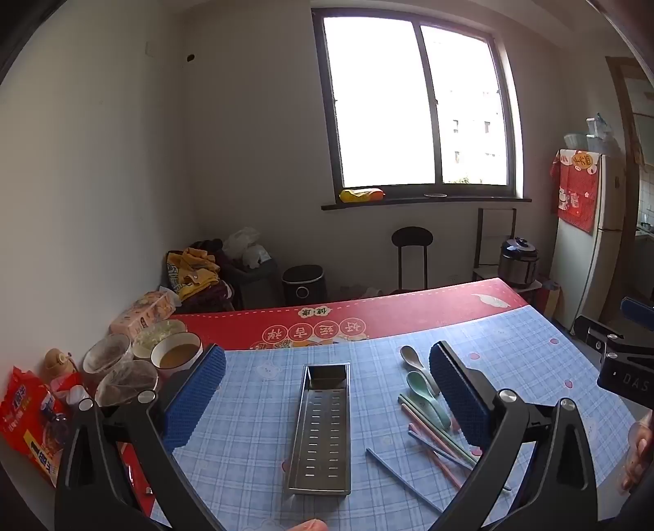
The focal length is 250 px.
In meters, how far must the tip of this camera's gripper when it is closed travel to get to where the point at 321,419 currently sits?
0.373

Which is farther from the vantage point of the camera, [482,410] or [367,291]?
[367,291]

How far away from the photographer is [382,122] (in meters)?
1.342

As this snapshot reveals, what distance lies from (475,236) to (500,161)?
67.0 cm

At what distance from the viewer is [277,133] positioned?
1.233 m

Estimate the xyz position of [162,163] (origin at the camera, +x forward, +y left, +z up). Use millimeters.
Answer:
(985, 819, 545)

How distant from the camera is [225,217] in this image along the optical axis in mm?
1383

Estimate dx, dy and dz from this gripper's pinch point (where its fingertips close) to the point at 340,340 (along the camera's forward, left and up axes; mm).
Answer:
(501, -40, -143)

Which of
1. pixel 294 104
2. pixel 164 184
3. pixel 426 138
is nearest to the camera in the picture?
pixel 164 184

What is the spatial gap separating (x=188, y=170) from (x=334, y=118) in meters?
0.931

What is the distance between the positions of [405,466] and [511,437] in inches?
14.88

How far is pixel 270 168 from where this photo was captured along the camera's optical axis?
4.275ft

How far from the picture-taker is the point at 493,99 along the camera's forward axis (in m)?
1.236

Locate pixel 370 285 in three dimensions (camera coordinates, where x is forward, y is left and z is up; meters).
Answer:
(1.559, -0.287, -0.089)

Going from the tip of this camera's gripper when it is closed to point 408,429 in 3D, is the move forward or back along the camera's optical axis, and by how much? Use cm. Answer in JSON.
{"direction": "forward", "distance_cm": 23.5}

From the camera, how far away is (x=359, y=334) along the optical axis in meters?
0.646

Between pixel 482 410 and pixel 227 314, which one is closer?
pixel 482 410

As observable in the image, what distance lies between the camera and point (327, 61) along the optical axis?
112.5 cm

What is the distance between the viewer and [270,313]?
792mm

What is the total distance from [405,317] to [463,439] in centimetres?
40.2

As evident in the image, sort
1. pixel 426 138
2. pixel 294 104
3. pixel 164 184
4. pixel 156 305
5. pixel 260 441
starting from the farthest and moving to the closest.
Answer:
pixel 426 138 > pixel 294 104 > pixel 164 184 > pixel 156 305 > pixel 260 441

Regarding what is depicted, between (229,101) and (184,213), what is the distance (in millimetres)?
700

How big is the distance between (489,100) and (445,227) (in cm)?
111.8

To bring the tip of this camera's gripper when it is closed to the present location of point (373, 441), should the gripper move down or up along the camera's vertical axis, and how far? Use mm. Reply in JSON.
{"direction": "down", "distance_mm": 258}

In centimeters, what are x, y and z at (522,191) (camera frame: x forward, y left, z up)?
(136.7, -146.1, 59.0)

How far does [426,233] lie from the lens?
1355 millimetres

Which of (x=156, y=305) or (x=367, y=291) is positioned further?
(x=367, y=291)
